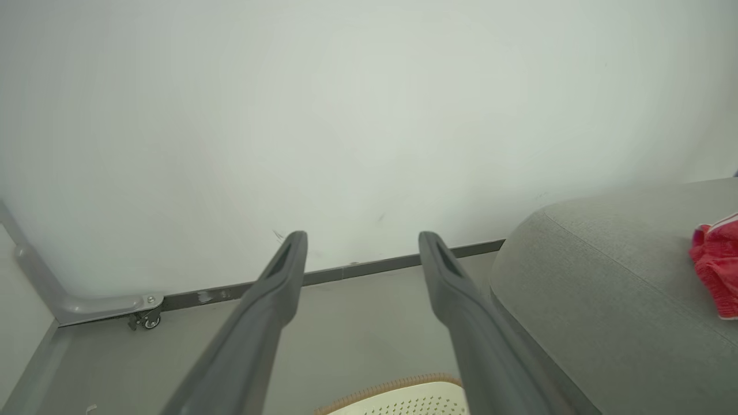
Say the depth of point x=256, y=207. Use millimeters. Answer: 676 millimeters
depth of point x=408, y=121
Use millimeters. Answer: 678 millimeters
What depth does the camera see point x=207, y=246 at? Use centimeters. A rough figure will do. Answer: 69 centimeters
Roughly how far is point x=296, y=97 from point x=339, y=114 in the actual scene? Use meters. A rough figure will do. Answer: 0.10 meters
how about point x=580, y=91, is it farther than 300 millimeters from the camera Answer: yes
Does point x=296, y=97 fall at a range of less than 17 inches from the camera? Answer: no
